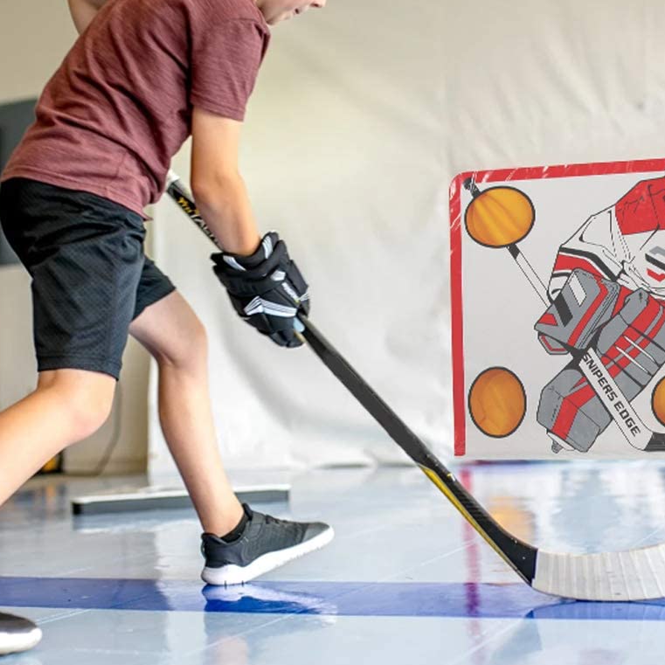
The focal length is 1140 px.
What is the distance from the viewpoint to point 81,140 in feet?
4.66

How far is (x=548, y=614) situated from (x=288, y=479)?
255 cm

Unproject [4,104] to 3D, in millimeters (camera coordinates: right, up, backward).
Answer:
(-1439, 1002, -5055)

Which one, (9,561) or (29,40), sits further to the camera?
(29,40)

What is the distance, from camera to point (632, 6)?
3863 millimetres

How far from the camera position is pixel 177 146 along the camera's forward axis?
1.49 m

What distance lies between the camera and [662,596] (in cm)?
137

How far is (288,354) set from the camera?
439cm

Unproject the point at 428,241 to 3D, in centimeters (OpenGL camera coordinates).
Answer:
(35, 33, -414)

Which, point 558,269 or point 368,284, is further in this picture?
point 368,284

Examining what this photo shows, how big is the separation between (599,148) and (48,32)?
251cm

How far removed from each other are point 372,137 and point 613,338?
2557mm

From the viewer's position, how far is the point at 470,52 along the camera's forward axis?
4098 millimetres

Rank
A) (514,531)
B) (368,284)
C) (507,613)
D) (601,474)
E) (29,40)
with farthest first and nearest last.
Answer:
(29,40)
(368,284)
(601,474)
(514,531)
(507,613)

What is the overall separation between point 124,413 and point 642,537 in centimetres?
317

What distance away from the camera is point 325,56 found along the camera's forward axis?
4.36 m

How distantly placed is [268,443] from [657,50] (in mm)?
1996

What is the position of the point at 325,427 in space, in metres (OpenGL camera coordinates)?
(-0.03, -0.36, -4.29)

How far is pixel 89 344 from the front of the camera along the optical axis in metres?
1.36

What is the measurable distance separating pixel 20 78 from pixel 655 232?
3.83 m

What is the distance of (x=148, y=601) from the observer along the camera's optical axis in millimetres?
1506

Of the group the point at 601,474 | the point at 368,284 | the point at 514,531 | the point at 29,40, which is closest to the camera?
the point at 514,531

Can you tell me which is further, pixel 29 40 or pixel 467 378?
pixel 29 40
